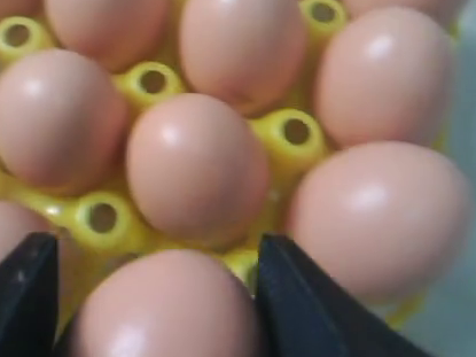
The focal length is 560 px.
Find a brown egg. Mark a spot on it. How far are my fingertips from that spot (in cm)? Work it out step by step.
Where the fingertips would meet: at (160, 274), depth ≈ 12.0 cm
Brown egg: at (165, 343), depth ≈ 9.2 cm
Ahead = object depth - fingertip depth = 9.2 - 12.0 = -2.8 cm
Right of the fingertips ≈ 0.1 cm
Down from the fingertips ≈ 0.4 cm
Straight-line distance = √(ahead² + right² + down²) = √((-2.8)² + 0.1² + 0.4²) = 2.8 cm
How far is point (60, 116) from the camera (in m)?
0.158
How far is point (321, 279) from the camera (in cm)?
9.7
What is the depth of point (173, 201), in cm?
15.9
